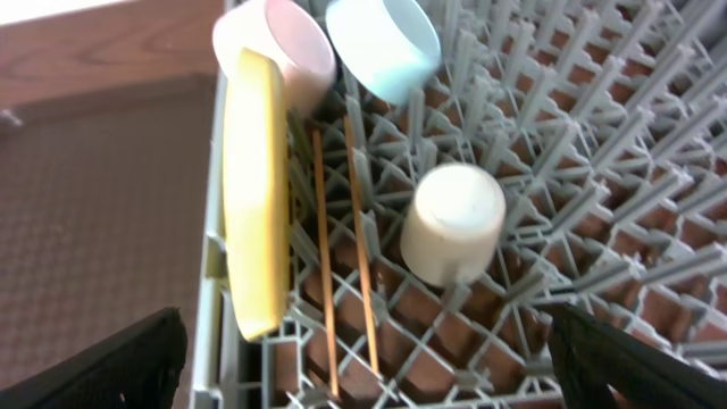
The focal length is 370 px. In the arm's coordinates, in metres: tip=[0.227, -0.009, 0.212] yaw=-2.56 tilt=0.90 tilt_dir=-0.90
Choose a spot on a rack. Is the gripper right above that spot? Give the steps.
Rack: at (591, 170)
Spot straight below the gripper: (391, 371)
Gap right in the image ≈ 0.187 m
Gap up in the image ≈ 0.166 m
Image right, in the arm's axes = (cos(yaw), sin(yaw)) = (cos(-2.56), sin(-2.56)) = (-0.836, -0.549)
Image up, in the arm's axes = (-sin(yaw), cos(yaw)) = (0.549, -0.836)
Move = gap right × image right + gap up × image up = 0.187 × (-0.836, -0.549) + 0.166 × (0.549, -0.836) = (-0.065, -0.241) m
New position = tip + move = (0.227, -0.009) + (-0.065, -0.241) = (0.162, -0.250) m
Distance to move = √((-0.065)² + (-0.241)²) = 0.250 m
Lined up (within 0.02 m)? 0.250 ≥ 0.02, so no
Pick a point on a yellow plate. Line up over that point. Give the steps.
Yellow plate: at (252, 194)
Spot straight below the gripper: (391, 371)
Gap right in the image ≈ -0.053 m
Gap up in the image ≈ 0.066 m
Image right, in the arm's axes = (cos(yaw), sin(yaw)) = (cos(-2.56), sin(-2.56)) = (-0.836, -0.549)
Image up, in the arm's axes = (-sin(yaw), cos(yaw)) = (0.549, -0.836)
Move = gap right × image right + gap up × image up = -0.053 × (-0.836, -0.549) + 0.066 × (0.549, -0.836) = (0.081, -0.026) m
New position = tip + move = (0.227, -0.009) + (0.081, -0.026) = (0.308, -0.035) m
Distance to move = √(0.081² + (-0.026)²) = 0.085 m
Lined up already (within 0.02 m)? 0.085 ≥ 0.02, so no
